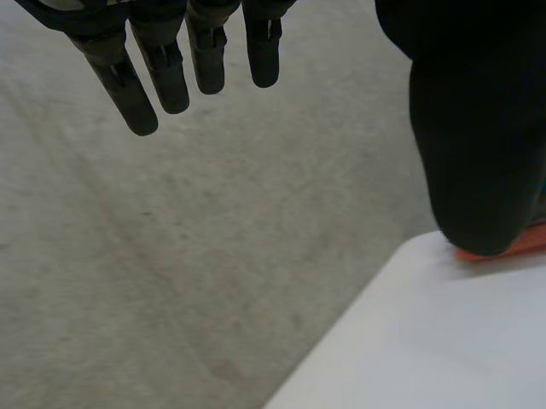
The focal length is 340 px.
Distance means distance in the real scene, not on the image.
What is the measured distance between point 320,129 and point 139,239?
0.560 m

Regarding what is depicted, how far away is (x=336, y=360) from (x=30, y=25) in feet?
2.768

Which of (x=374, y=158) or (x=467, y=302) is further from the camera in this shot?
(x=374, y=158)

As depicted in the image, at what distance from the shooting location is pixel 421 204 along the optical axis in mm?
1054

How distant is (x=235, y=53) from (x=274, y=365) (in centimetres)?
73.7

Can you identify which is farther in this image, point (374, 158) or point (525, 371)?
point (374, 158)

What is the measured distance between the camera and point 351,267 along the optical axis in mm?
839

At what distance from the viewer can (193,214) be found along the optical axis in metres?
0.672

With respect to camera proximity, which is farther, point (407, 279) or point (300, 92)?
point (300, 92)

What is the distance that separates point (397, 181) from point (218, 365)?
2.424ft

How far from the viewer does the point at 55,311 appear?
1.682ft

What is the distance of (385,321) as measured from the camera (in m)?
0.638

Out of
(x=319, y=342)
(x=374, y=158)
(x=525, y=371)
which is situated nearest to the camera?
(x=525, y=371)

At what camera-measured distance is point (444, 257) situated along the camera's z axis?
720 mm

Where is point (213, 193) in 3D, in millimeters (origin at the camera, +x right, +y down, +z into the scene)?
(-127, -29, 708)

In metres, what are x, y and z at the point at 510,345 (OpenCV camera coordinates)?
(0.293, 0.172, 0.411)

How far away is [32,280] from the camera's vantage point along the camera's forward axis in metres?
0.510

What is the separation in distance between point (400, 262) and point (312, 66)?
1.993ft

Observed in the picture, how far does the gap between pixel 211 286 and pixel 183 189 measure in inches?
7.93

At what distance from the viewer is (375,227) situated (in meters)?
0.924

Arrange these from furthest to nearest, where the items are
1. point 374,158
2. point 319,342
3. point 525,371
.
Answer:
1. point 374,158
2. point 319,342
3. point 525,371

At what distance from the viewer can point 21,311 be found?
0.493 m

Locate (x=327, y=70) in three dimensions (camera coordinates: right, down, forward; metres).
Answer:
(0.161, -0.415, 1.008)
